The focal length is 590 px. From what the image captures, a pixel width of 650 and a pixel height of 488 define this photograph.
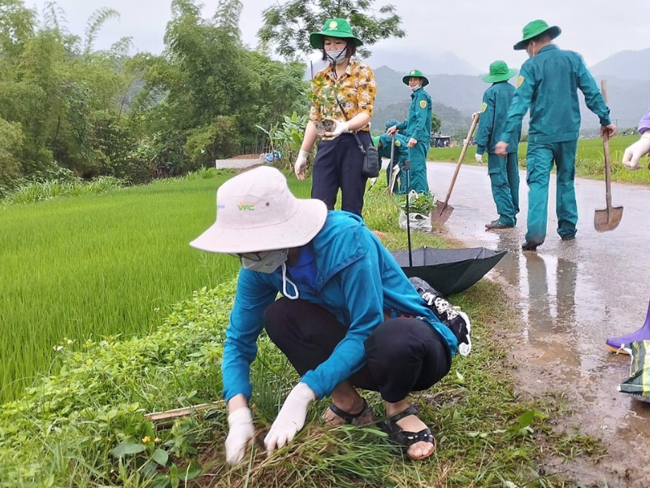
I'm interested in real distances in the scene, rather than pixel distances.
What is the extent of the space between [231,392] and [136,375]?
694 millimetres

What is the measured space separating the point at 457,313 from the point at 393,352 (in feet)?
1.18

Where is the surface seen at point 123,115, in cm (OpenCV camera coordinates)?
(-820, -523, 2371)

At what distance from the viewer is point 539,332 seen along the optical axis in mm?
2706

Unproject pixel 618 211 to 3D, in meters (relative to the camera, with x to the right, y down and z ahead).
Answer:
(2.26, -0.25, 4.56)

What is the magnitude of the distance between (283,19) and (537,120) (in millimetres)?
10689

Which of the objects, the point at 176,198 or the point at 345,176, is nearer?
the point at 345,176

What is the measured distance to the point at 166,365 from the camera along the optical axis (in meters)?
2.39

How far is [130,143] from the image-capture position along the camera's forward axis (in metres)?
21.0

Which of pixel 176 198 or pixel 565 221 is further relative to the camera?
pixel 176 198

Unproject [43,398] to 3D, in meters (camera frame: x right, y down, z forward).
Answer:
(-0.97, 0.53, 2.00)

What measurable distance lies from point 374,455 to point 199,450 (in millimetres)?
540

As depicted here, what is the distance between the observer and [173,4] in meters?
19.6

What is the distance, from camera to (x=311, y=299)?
1776 millimetres

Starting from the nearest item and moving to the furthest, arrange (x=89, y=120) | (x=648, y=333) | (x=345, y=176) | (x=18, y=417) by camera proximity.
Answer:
(x=18, y=417) → (x=648, y=333) → (x=345, y=176) → (x=89, y=120)

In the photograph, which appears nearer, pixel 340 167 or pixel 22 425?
pixel 22 425

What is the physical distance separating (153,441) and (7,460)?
387 millimetres

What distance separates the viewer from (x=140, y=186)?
49.9 feet

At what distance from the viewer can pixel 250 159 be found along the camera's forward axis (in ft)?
63.3

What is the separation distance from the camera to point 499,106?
19.4 feet

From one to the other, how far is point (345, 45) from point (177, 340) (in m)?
2.15

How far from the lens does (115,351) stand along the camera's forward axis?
2405mm

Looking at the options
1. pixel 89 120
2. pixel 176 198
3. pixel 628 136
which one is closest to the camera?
pixel 176 198
